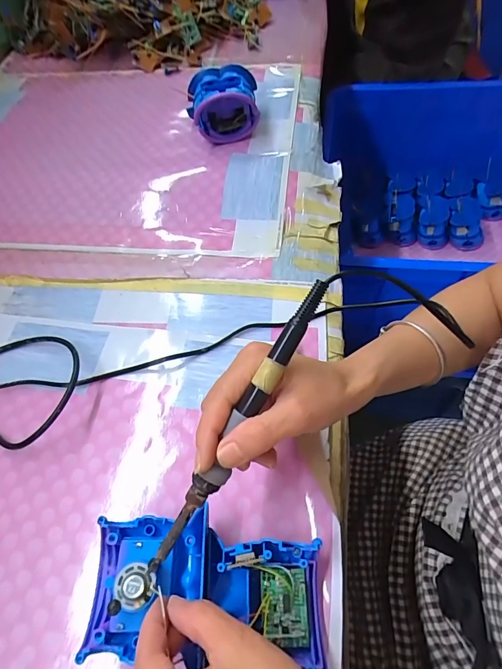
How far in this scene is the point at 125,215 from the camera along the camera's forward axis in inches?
18.87

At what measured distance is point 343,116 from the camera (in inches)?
30.67

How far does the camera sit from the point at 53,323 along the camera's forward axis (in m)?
0.410

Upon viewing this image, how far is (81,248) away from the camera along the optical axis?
0.469 metres

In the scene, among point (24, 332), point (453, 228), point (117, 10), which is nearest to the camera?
point (24, 332)

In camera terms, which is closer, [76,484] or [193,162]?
[76,484]

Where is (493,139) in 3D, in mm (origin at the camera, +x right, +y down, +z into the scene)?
(515, -414, 821)

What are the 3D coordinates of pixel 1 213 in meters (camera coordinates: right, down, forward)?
(-0.327, -0.158, 0.506)

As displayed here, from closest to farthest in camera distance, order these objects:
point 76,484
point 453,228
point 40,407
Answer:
point 76,484, point 40,407, point 453,228

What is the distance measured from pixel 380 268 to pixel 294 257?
7.16 inches

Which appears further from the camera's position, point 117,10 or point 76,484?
point 117,10

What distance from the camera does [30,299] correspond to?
17.02 inches

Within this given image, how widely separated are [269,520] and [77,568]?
0.497 ft

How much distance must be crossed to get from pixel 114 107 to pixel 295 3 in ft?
1.267

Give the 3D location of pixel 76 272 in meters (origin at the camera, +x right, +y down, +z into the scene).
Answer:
(-0.203, -0.072, 0.448)

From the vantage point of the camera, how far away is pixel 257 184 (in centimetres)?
47.1

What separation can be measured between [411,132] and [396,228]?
0.211 meters

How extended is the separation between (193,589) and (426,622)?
0.226 m

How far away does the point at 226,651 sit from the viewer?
19.7 centimetres

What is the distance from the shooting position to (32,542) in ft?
1.004

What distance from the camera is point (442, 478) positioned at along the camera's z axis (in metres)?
0.425

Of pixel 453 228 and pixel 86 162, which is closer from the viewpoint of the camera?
pixel 86 162

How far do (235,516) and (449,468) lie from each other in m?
0.265
